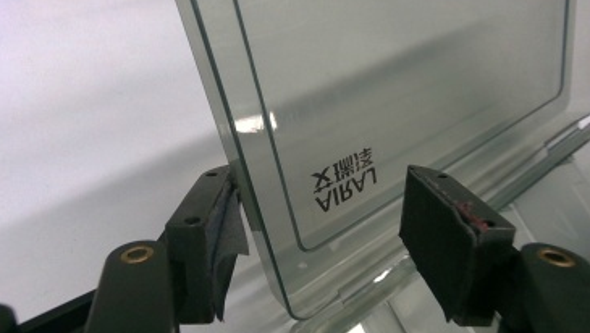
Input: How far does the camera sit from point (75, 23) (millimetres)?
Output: 151 mm
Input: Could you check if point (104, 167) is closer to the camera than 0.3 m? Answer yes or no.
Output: yes
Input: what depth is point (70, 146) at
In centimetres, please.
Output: 13.5 cm
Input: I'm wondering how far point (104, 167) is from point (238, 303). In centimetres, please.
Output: 7.6 cm
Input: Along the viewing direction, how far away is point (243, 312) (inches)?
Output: 5.4 in
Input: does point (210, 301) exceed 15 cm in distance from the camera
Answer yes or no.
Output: no
